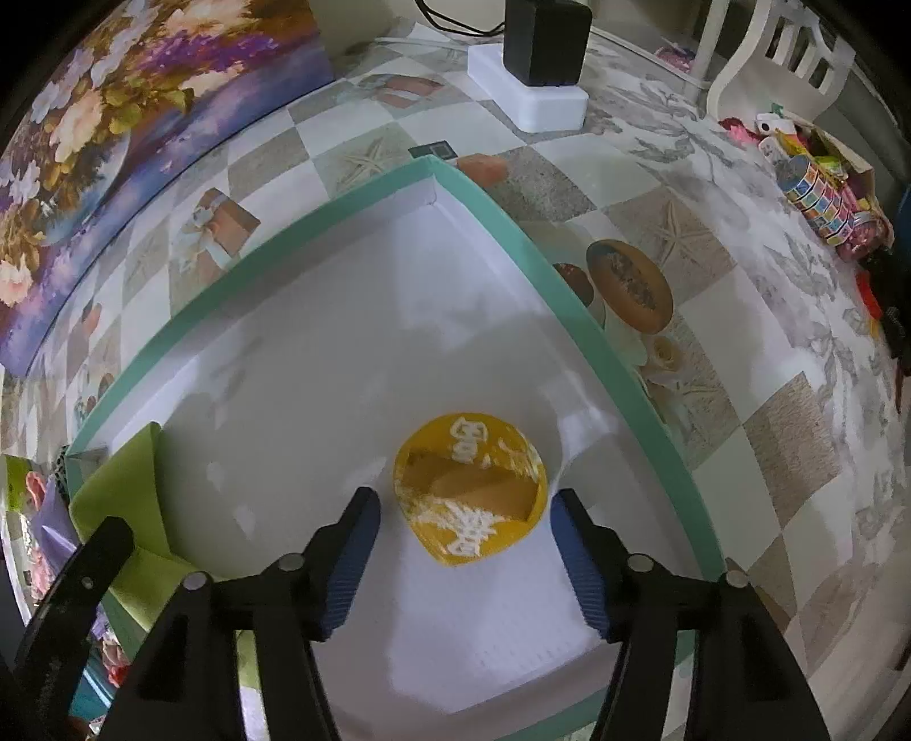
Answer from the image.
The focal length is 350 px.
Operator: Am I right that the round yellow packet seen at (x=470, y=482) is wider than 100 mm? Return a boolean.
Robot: False
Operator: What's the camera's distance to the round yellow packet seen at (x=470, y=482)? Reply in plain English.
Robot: In camera coordinates, the round yellow packet seen at (x=470, y=482) has a depth of 11.2 cm.
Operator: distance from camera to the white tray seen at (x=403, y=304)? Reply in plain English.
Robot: The distance from the camera to the white tray seen at (x=403, y=304) is 14.6 cm.
